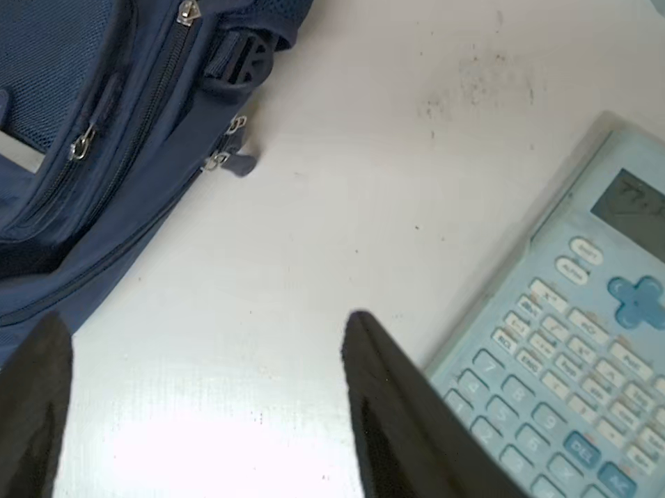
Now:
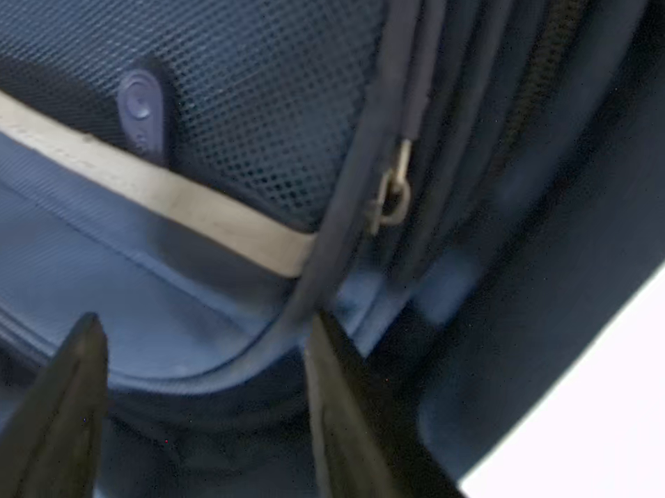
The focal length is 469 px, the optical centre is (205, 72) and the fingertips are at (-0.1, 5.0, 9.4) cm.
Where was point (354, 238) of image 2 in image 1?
[61, 163]
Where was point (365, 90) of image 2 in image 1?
[82, 105]
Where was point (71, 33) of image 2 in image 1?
out of view
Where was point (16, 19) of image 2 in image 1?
out of view
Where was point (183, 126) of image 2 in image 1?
[13, 114]
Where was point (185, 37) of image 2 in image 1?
[24, 80]
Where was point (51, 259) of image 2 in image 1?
out of view
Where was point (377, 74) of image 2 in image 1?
[86, 100]
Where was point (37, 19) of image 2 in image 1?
out of view
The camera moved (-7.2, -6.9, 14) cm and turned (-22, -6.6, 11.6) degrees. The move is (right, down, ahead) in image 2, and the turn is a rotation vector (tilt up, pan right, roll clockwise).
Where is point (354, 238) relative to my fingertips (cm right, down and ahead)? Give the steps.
Same point in image 1: (61, 163)
Lens distortion: small
With the camera's turn undone = (61, 163) rotated by (22, 6.6, -11.6) degrees = (122, 3)
Disparity in y = 3 − 238 = -235 px
Pixels from centre = 3 − 72 = -69 px
Depth = (focal length × move down − pixels from centre × move ahead) / disparity = (469 × (-6.9) − (-69) × 14) / (-235) = (-3236.1 − (-966)) / (-235) = -2270.1 / (-235) = 9.7 cm
Right of the camera ≈ 3.1 cm
Down from the camera ≈ 3.2 cm
From the fingertips = (right, down, depth) − fingertips = (3.1, 3.2, 9.7) − (-0.1, 5.0, 9.4) = (3.2, -1.8, 0.3) cm
Between the fingers? maybe
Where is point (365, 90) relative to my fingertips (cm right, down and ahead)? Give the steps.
Same point in image 1: (82, 105)
Lens distortion: small
With the camera's turn undone = (82, 105) rotated by (22, 6.6, -11.6) degrees = (126, -58)
Disparity in x = 126 − 365 = -239 px
Pixels from centre = 126 − 205 = -79 px
Depth = (focal length × move right − pixels from centre × move ahead) / disparity = (469 × (-7.2) − (-79) × 14) / (-239) = (-3376.8 − (-1106)) / (-239) = -2270.8 / (-239) = 9.5 cm
Right of the camera = (x − centre x) × depth / focal length = (365 − 205) × 9.5 / 469 = 3.2 cm
Down from the camera = (y − centre y) × depth / focal length = (90 − 72) × 9.5 / 469 = 0.4 cm
From the fingertips = (right, down, depth) − fingertips = (3.2, 0.4, 9.5) − (-0.1, 5.0, 9.4) = (3.3, -4.6, 0.1) cm
Between the fingers? no
